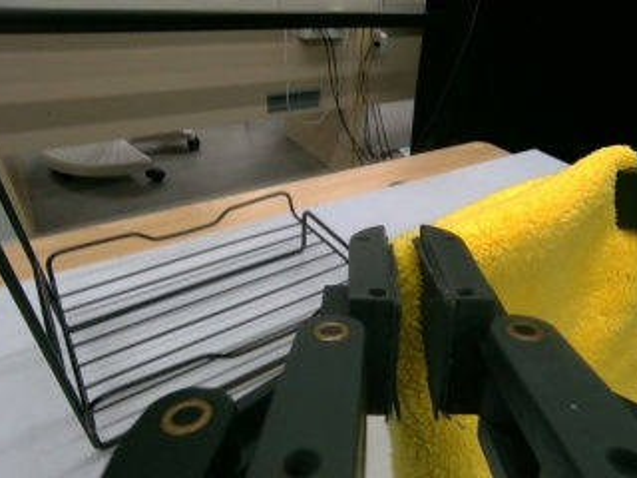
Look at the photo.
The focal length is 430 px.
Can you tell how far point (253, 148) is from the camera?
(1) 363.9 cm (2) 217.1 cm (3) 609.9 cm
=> 2
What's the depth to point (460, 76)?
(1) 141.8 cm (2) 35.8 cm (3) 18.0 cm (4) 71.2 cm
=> 1
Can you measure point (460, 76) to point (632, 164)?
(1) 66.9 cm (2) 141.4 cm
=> 2
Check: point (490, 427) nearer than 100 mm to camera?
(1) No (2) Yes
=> 2
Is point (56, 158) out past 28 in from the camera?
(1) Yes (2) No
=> 1
